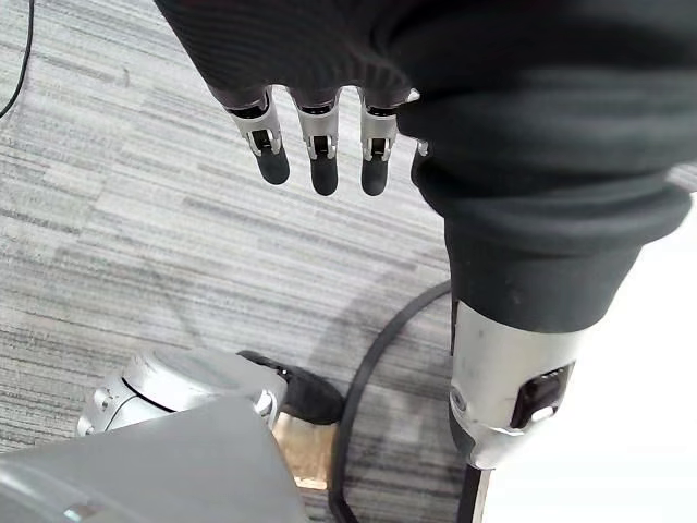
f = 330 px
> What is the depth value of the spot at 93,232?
Somewhere near 50.9 cm.
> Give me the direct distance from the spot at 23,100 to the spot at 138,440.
Close to 69.1 cm.
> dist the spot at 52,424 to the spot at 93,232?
Around 27.5 cm, point to point.
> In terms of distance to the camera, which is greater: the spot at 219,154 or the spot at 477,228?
It's the spot at 219,154.
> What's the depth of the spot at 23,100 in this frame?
It's roughly 52.6 cm from the lens.
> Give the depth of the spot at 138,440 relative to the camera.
The depth is 13.9 cm.
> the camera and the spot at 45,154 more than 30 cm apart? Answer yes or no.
Yes.
